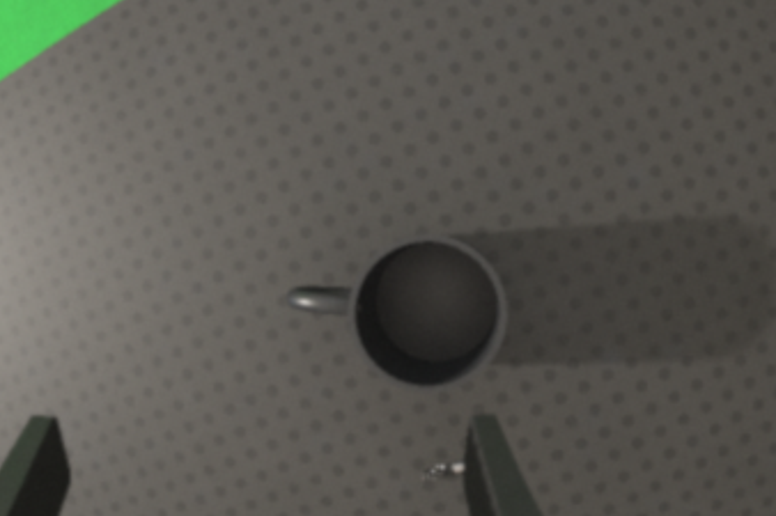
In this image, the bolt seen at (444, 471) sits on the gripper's right.
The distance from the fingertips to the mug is eleven inches.
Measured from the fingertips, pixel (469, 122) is twelve inches away.
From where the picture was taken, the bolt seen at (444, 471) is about fifteen inches away.
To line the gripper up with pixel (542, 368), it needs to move five inches right.
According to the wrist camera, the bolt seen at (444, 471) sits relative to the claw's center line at eight inches down.
